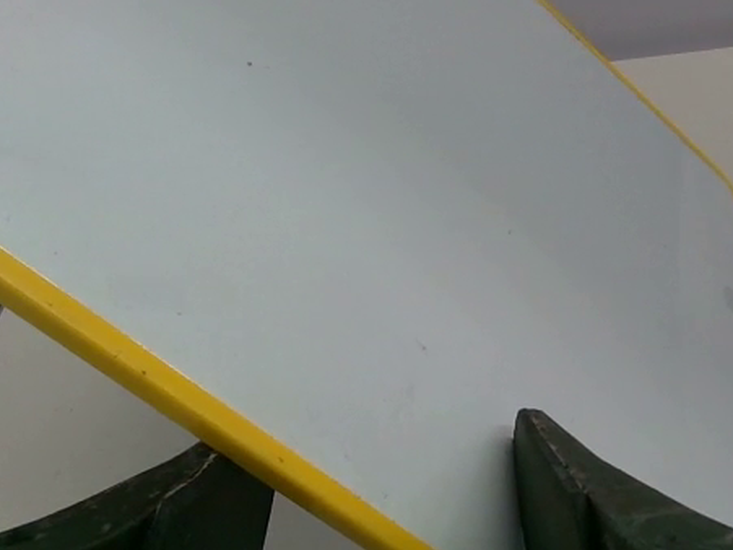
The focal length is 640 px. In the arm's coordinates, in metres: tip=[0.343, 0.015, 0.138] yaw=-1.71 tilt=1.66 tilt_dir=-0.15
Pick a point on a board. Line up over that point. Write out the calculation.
Board: pixel (333, 199)
Where the gripper would land: (394, 423)
Gap right in the image ≈ -0.010 m
Gap up in the image ≈ 0.034 m
Image right, in the arm's axes = (cos(yaw), sin(yaw)) = (cos(-1.71), sin(-1.71)) = (-0.139, -0.990)
Image up, in the arm's axes = (-sin(yaw), cos(yaw)) = (0.990, -0.139)
Move = gap right × image right + gap up × image up = -0.010 × (-0.139, -0.990) + 0.034 × (0.990, -0.139) = (0.035, 0.005) m
Goal = tip + move = (0.343, 0.015) + (0.035, 0.005) = (0.378, 0.020) m
Length of the move = √(0.035² + 0.005²) = 0.035 m
Lined up already (within 0.02 m)? 0.035 ≥ 0.02, so no
